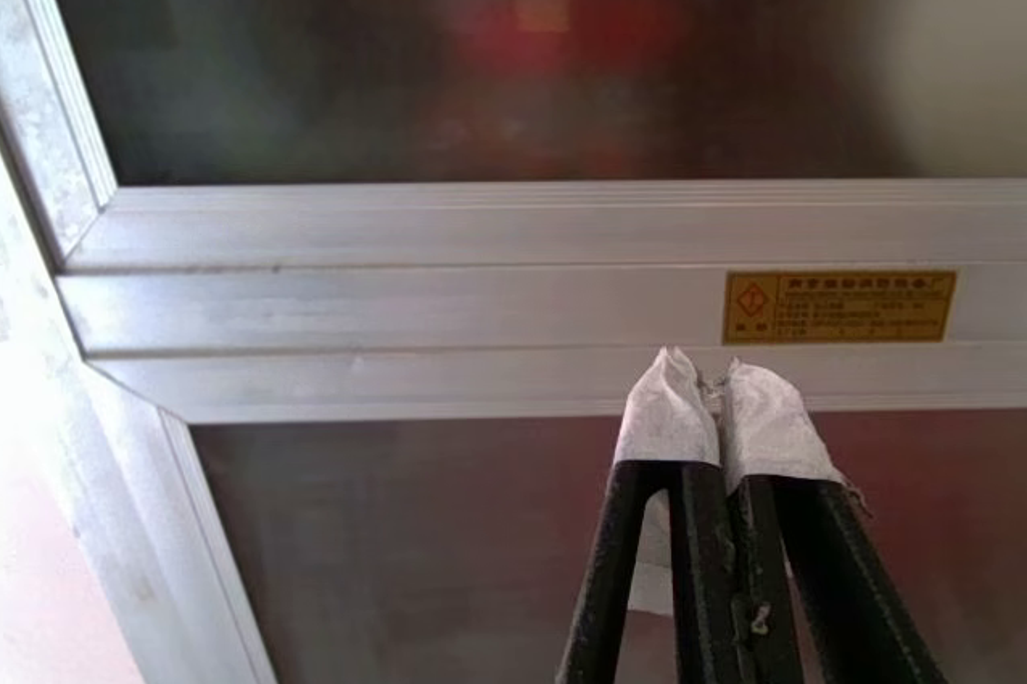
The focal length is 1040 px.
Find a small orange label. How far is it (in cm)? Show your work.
Position in the image: (839, 306)
Edges: (723, 307), (952, 307)
Size in the image = 952 − 723 = 229 px
Physical size ≈ 8.7 cm
Distance from the camera = focal length × physical size / size in the image = 1040 × 8.7 / 229 = 39.5 cm
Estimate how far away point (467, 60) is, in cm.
34.2
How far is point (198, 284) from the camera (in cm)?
38.6
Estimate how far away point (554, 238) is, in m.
0.38
